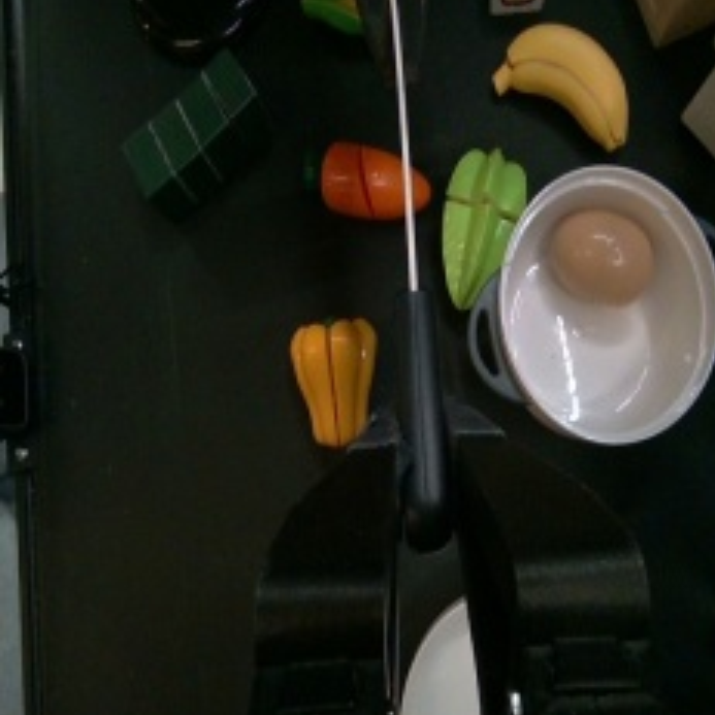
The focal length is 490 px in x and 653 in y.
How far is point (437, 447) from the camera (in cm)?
11.3
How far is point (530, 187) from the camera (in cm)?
31.4
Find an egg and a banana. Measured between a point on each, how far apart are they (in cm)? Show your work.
Egg: at (602, 255), depth ~ 27.8 cm
Banana: at (561, 63), depth ~ 30.0 cm
Offset in the image plane ~ 9.4 cm
Depth offset = 30.0 - 27.8 = 2.2 cm
Straight-line distance = sqrt(offset in the image plane**2 + depth offset**2) = sqrt(9.4**2 + 2.2**2) = 9.7 cm
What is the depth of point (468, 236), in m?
0.281
